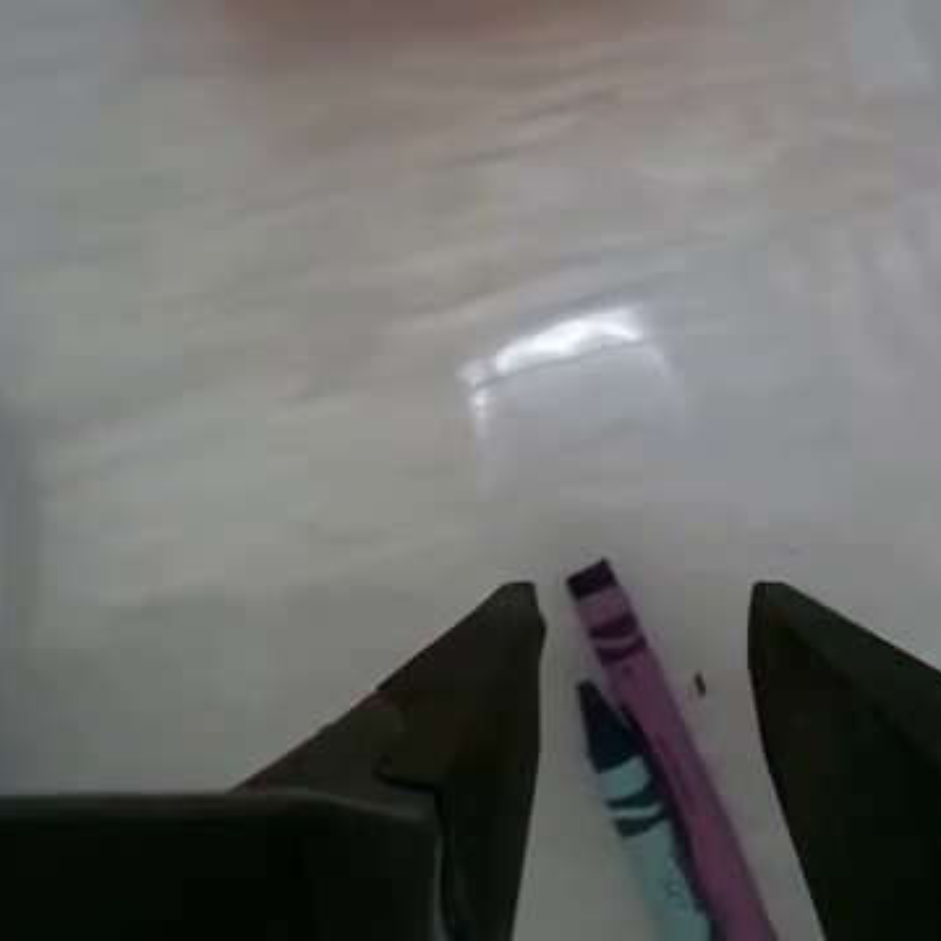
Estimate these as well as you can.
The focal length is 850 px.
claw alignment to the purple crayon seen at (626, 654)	1 millimeter left; 16 millimeters down
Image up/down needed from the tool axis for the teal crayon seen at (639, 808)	down
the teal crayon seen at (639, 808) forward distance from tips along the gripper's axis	9 millimeters
